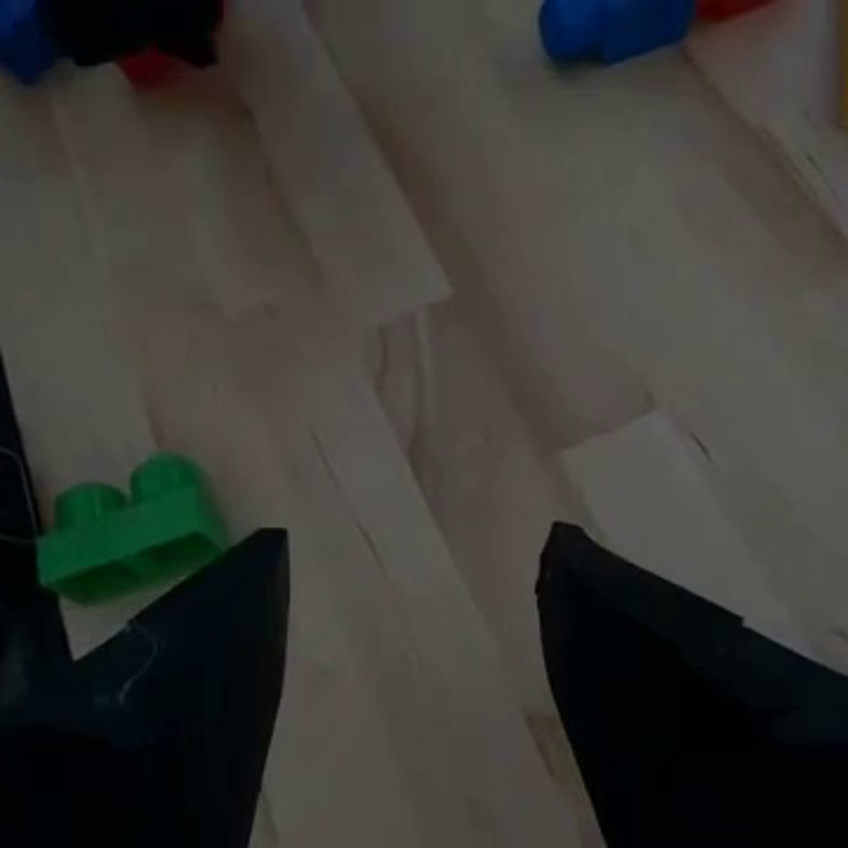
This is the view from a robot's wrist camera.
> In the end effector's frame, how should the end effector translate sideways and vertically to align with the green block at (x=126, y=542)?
left 8.9 cm, then down 7.9 cm
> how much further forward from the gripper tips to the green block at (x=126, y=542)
14.4 cm
